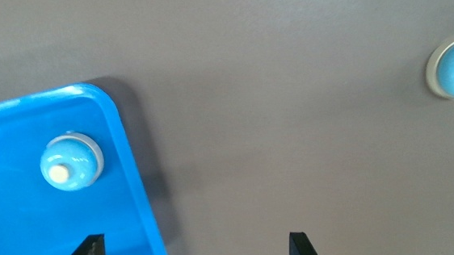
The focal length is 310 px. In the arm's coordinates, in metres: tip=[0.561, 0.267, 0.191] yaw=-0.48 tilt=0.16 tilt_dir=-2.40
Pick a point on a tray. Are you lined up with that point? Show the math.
Tray: pixel (131, 173)
Going straight down, the gripper lands at: (215, 134)
Error right in the picture ≈ -0.088 m
Error up in the picture ≈ -0.035 m
Picture right, in the arm's axes = (cos(yaw), sin(yaw)) = (cos(-0.48), sin(-0.48)) = (0.887, -0.462)
Picture up, in the arm's axes = (-sin(yaw), cos(yaw)) = (0.462, 0.887)
Move = error right * picture right + error up * picture up = -0.088 * (0.887, -0.462) + (-0.035) * (0.462, 0.887) = (-0.094, 0.010) m
New position = tip + move = (0.561, 0.267) + (-0.094, 0.010) = (0.467, 0.277) m
Length of the move = sqrt((-0.094)^2 + 0.010^2) = 0.095 m
Lined up (within 0.02 m)? 0.095 >= 0.02, so no
